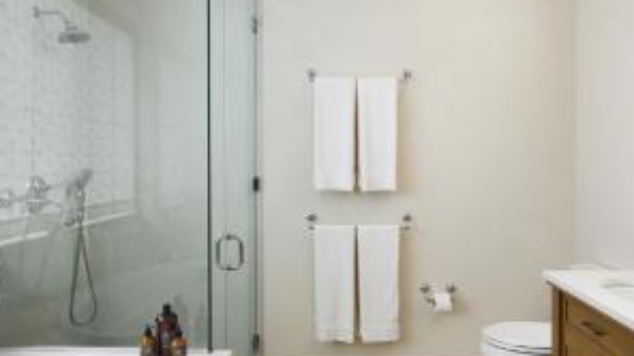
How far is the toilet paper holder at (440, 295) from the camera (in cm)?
277.1
